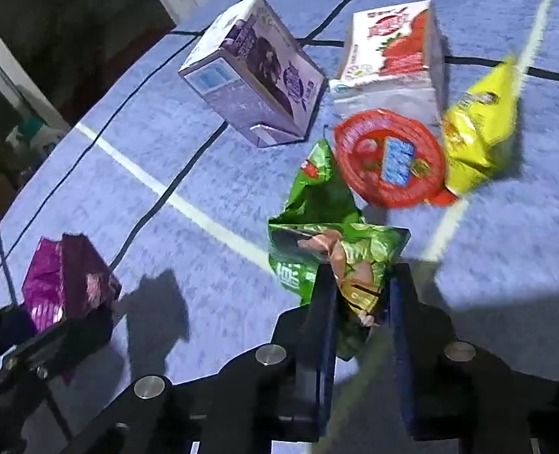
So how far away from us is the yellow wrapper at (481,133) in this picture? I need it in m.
Roughly 0.127 m
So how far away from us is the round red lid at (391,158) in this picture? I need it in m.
Roughly 0.151 m
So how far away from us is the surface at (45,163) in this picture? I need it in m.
Roughly 0.400 m
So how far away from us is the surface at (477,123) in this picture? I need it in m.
Roughly 0.129 m
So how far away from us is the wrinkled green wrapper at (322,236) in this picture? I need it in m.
Roughly 0.119 m
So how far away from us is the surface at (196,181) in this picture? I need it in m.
Roughly 0.243 m
